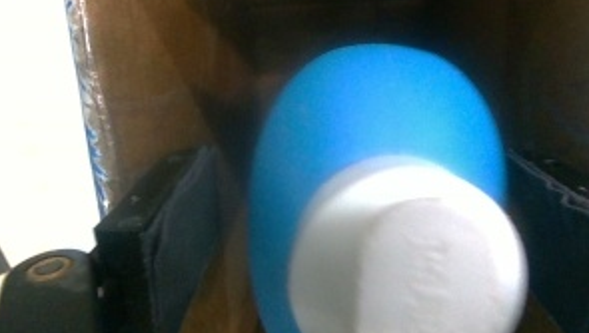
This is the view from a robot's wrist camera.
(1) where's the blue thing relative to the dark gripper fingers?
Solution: It's between the two dark gripper fingers.
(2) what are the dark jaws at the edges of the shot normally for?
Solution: They're for gripping and holding objects.
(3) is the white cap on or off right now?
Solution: The white cap is on.
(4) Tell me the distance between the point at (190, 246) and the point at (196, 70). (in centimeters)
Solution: 6.8 cm
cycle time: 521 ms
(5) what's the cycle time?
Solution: 521 ms
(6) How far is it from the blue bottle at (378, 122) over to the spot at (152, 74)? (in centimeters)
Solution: 6.3 cm
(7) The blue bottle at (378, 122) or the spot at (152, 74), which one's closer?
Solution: the blue bottle
